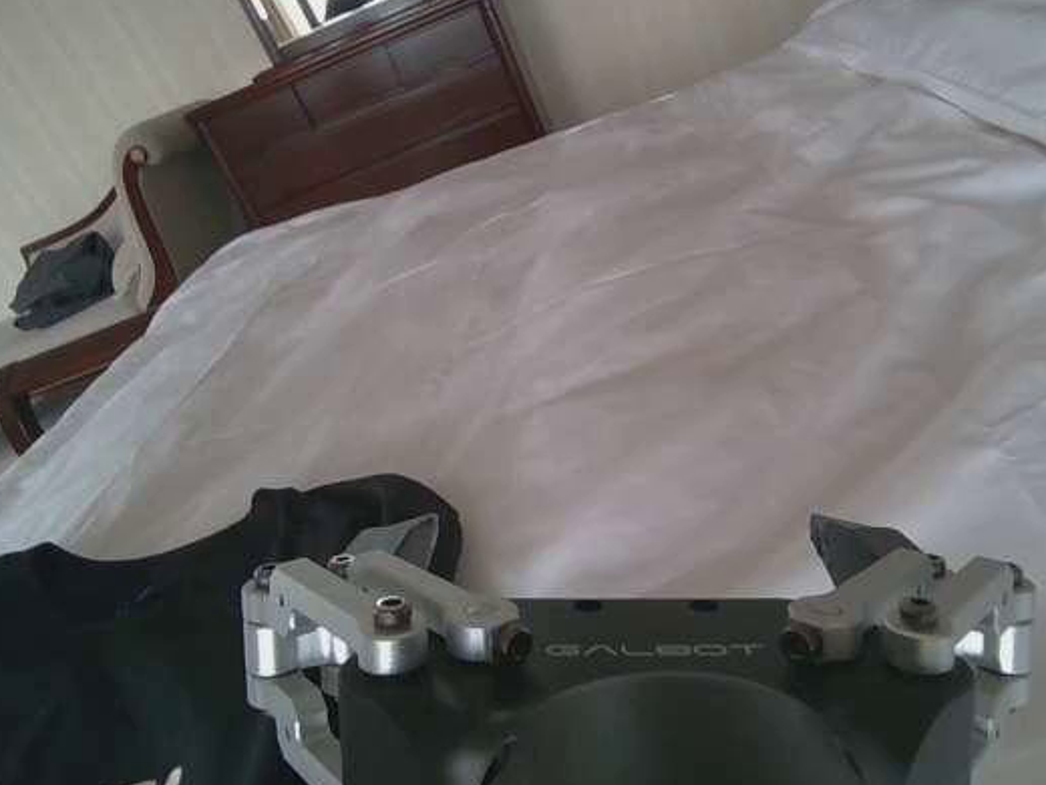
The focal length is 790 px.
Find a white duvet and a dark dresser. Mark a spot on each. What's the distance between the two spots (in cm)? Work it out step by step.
White duvet: pixel (787, 288), depth ≈ 57.4 cm
Dark dresser: pixel (421, 93), depth ≈ 278.2 cm
Gap across the image ≈ 113.2 cm
Depth gap = 278.2 - 57.4 = 220.8 cm
Total distance = √(gap across the image² + depth gap²) = √(113.2² + 220.8²) = 248.1 cm
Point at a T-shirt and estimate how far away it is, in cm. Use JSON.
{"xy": [103, 715], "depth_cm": 42.6}
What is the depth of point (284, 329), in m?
0.916
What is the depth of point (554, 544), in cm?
43.1
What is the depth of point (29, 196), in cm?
336.7
